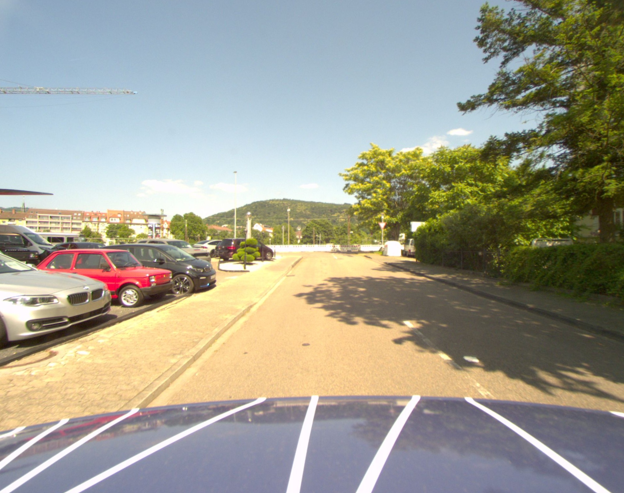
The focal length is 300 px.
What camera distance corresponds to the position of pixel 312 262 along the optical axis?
23912 millimetres

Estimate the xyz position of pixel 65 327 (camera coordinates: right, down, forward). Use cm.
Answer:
(-364, 119, 449)

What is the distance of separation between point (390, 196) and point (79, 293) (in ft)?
116

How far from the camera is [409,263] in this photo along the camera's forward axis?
21.3 m

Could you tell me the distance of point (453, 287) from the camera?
35.5 feet

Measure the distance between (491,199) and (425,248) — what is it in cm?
735

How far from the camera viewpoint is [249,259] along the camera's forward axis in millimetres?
18313

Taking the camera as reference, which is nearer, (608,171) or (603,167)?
(608,171)

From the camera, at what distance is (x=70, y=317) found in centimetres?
466

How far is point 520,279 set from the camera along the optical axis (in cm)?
1039

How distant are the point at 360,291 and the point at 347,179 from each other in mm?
30979

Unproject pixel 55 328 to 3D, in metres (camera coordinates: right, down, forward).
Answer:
(-3.70, 1.18, 4.36)

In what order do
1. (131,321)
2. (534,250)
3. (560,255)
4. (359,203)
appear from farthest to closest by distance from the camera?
1. (359,203)
2. (534,250)
3. (560,255)
4. (131,321)

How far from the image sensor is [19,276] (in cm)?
551

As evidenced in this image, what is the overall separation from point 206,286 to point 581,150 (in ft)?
42.6

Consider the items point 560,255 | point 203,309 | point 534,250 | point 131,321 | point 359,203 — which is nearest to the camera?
point 131,321

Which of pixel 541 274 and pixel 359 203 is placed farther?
pixel 359 203

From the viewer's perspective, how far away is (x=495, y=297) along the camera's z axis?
29.0 ft

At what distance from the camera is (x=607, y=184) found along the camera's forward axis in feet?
29.1

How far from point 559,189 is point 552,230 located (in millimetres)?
12901

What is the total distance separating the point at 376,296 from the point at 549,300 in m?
4.63

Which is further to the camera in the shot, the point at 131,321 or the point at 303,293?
the point at 303,293

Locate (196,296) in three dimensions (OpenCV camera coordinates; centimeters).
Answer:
(-380, 163, 989)
